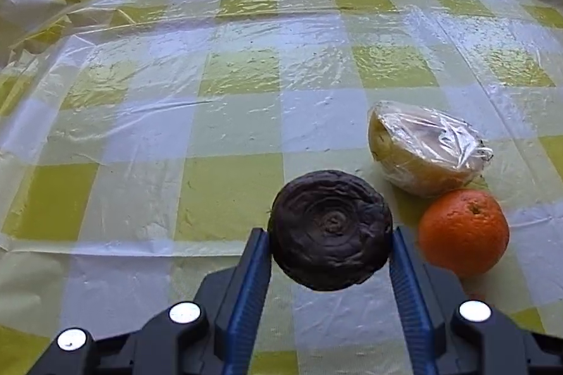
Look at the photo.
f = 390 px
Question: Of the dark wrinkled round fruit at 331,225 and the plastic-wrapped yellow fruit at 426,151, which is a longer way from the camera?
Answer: It would be the plastic-wrapped yellow fruit.

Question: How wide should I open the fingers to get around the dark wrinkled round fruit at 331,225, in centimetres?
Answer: About 3.8 centimetres.

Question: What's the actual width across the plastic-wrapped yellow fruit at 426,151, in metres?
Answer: About 0.058 metres across.

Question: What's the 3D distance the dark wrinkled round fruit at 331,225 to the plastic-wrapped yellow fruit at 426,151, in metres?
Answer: Estimated: 0.074 metres.

